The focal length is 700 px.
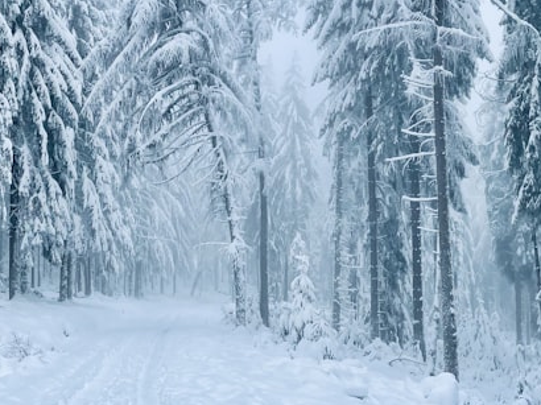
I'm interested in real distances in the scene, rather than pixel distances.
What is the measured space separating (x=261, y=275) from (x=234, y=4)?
1027 centimetres

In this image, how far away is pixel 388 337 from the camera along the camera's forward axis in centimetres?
2579

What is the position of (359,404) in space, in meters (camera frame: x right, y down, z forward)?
(1.29, 2.98, 10.82)

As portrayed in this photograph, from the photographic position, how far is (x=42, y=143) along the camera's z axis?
24387 millimetres

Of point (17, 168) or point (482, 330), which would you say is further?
point (482, 330)

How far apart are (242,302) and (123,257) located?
24.9 metres

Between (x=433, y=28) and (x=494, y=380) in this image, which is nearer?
(x=433, y=28)

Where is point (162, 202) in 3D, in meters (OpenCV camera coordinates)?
(-8.72, -0.06, 55.52)

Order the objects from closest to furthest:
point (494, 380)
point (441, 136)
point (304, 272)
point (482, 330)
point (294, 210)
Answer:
1. point (441, 136)
2. point (304, 272)
3. point (494, 380)
4. point (482, 330)
5. point (294, 210)

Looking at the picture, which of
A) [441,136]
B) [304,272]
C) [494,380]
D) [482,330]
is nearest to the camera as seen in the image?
[441,136]

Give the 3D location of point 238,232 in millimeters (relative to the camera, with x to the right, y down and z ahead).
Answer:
(-1092, 940, 22528)

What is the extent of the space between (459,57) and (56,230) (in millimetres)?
15125

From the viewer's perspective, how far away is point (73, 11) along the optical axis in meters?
32.0

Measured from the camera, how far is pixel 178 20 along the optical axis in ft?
74.4

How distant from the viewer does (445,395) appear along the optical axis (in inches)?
407

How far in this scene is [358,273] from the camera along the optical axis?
32018 millimetres

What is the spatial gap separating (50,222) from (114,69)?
640 cm

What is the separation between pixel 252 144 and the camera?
78.0ft

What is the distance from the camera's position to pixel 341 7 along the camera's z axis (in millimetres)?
21823

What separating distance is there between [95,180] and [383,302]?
591 inches

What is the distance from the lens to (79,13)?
32.1 m

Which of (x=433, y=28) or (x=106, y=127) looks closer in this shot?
(x=433, y=28)

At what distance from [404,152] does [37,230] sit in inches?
509
